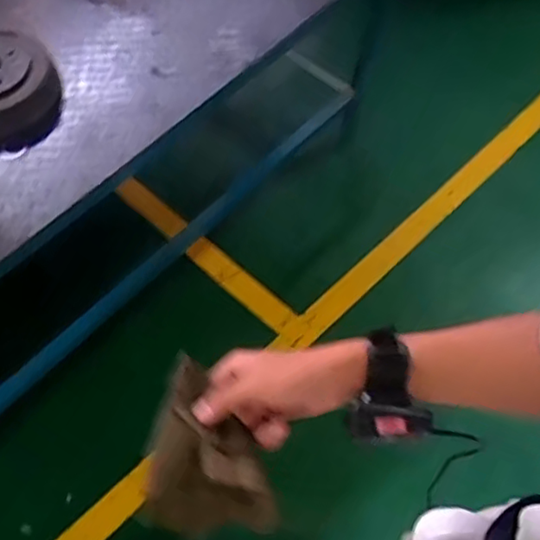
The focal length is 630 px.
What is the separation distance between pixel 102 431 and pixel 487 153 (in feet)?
4.727

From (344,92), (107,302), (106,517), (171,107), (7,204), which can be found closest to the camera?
(7,204)

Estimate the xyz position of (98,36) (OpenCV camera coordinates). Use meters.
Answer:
(-0.371, -0.500, 1.359)

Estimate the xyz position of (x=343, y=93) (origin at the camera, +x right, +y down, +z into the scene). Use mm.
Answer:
(216, -526, 1940)

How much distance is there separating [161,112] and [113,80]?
12.2 cm

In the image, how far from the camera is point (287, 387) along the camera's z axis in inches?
21.19

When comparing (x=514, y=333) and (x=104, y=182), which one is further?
(x=104, y=182)

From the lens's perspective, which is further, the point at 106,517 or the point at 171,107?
the point at 106,517

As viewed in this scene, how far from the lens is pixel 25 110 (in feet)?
3.968

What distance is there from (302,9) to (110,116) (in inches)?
19.76

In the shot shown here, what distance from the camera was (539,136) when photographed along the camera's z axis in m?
1.866

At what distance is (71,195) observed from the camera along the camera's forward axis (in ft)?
3.815

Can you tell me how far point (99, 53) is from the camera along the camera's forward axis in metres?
1.325

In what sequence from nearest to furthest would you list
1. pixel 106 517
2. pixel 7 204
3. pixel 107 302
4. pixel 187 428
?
pixel 187 428
pixel 7 204
pixel 106 517
pixel 107 302

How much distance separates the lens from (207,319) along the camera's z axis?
5.958 feet

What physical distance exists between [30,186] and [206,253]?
71.4cm

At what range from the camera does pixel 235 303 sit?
1.795 meters

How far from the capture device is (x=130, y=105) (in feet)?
4.139

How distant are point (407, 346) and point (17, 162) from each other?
89.5 cm

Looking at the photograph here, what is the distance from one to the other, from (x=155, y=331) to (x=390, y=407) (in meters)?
1.366

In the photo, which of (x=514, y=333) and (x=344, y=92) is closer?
(x=514, y=333)

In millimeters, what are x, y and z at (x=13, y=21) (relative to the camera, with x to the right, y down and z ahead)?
(-555, -536, 1353)

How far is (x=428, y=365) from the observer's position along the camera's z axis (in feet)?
1.854
